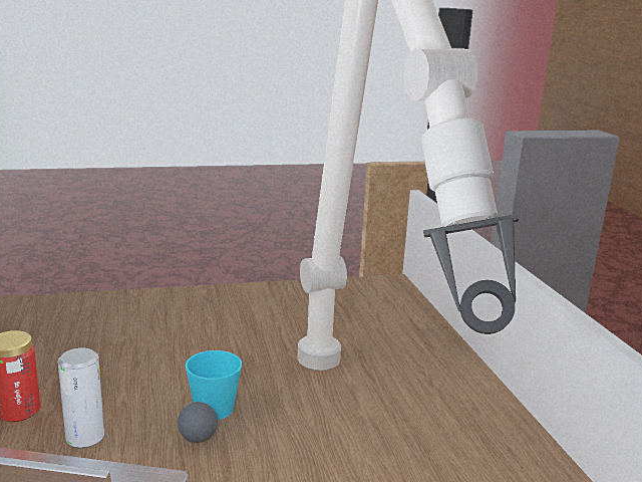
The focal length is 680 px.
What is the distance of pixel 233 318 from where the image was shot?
53.03 inches

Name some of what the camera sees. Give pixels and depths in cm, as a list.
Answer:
- cup [217,388]: 99.8 cm
- jar [13,376]: 96.8 cm
- can [81,397]: 91.8 cm

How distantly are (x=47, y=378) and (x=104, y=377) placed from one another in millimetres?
92

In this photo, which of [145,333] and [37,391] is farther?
[145,333]

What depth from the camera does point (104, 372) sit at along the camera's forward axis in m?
1.140

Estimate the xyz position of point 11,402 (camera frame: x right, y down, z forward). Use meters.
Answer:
(-0.449, 0.234, 0.980)

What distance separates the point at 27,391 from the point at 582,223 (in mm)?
1936

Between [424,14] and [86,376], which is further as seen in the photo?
[86,376]

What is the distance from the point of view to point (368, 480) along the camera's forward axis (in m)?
0.918

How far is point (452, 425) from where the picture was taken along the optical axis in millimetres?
1046

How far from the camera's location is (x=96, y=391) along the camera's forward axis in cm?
93.4

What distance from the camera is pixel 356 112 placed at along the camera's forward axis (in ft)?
3.250

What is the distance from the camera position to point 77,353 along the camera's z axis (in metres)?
0.930

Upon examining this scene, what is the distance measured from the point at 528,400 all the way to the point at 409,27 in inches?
24.61

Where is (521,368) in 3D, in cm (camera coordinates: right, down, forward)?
(32.3, 20.5, 111.0)

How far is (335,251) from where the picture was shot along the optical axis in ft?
3.643

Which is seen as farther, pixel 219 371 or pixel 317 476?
pixel 219 371

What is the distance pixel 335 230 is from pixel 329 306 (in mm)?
145
